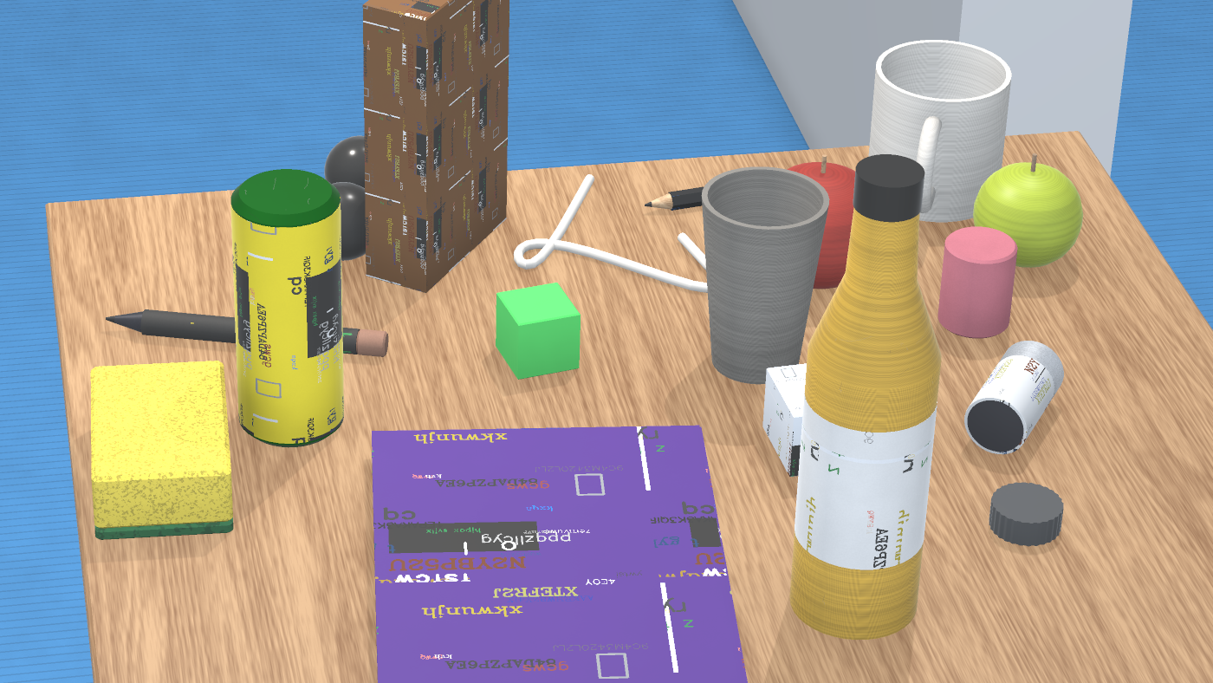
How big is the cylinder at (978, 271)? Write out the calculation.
Physical span: about 5.9 cm
Endpoints: (972, 337), (983, 227)
Span in pixels = sqrt((983 - 972)^2 + (337 - 227)^2) = 111 px
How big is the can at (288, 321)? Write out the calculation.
Physical span: about 14.0 cm
Endpoints: (284, 169), (293, 446)
Span in pixels = sqrt((293 - 284)^2 + (446 - 169)^2) = 277 px
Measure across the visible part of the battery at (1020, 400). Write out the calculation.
Physical span: about 3.2 cm
Endpoints: (988, 379), (1041, 415)
Span in pixels = sqrt((1041 - 988)^2 + (415 - 379)^2) = 64 px
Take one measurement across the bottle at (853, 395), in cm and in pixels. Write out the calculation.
Physical span: about 5.9 cm
Endpoints: (805, 391), (936, 402)
Span in pixels = sqrt((936 - 805)^2 + (402 - 391)^2) = 131 px
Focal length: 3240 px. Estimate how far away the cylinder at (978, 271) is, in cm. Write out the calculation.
Depth = focal length * physical span / span in pixels = 3240 * 5.9 / 111 = 172.2 cm
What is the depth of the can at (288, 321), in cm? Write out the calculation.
Depth = focal length * physical span / span in pixels = 3240 * 14.0 / 277 = 163.8 cm
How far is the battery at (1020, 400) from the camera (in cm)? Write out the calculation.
Depth = focal length * physical span / span in pixels = 3240 * 3.2 / 64 = 162.0 cm
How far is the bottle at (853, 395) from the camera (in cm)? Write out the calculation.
Depth = focal length * physical span / span in pixels = 3240 * 5.9 / 131 = 145.9 cm
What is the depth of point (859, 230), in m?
1.409
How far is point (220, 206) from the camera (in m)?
1.826
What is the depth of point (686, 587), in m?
1.509
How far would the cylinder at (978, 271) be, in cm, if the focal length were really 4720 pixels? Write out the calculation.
Depth = focal length * physical span / span in pixels = 4720 * 5.9 / 111 = 250.9 cm
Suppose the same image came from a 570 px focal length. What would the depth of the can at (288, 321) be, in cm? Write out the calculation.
Depth = focal length * physical span / span in pixels = 570 * 14.0 / 277 = 28.8 cm
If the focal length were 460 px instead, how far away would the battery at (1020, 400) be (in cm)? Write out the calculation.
Depth = focal length * physical span / span in pixels = 460 * 3.2 / 64 = 23.0 cm
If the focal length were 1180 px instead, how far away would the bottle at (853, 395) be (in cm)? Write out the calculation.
Depth = focal length * physical span / span in pixels = 1180 * 5.9 / 131 = 53.1 cm
